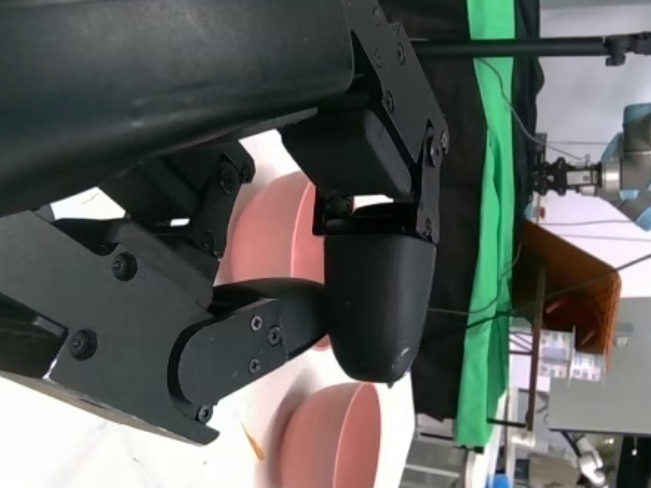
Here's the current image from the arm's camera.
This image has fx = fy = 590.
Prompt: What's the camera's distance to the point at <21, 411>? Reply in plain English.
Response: That's 23.4 centimetres.

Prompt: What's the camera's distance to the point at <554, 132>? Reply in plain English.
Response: That's 195.0 centimetres.

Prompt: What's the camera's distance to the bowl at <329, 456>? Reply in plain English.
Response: That's 42.4 centimetres.

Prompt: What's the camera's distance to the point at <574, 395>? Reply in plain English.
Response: That's 145.0 centimetres.

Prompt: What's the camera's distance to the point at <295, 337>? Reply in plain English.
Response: That's 13.8 centimetres.

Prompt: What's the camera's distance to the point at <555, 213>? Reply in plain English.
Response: That's 208.7 centimetres.

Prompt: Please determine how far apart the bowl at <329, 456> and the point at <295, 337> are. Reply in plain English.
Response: Best guess: 31.5 centimetres.

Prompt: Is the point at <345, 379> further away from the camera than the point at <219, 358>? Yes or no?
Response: yes

